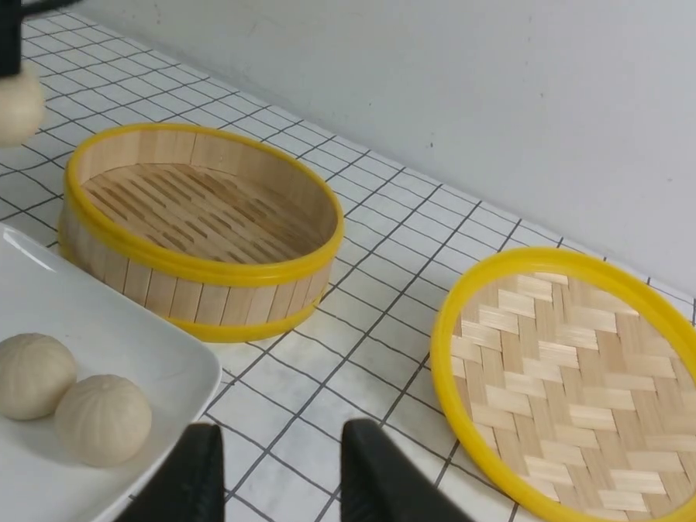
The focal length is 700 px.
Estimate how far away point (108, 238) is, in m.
0.48
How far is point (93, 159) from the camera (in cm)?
57.8
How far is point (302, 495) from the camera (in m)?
0.41
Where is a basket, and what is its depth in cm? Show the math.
Position in the image: (201, 221)
Opposite edges: (76, 150), (323, 292)
Apparent size = √((323 - 76)² + (292 - 150)²) = 285 px
True size ≈ 22.4 cm
Distance = focal length · true size / apparent size = 700 · 22.4 / 285 = 55.0 cm
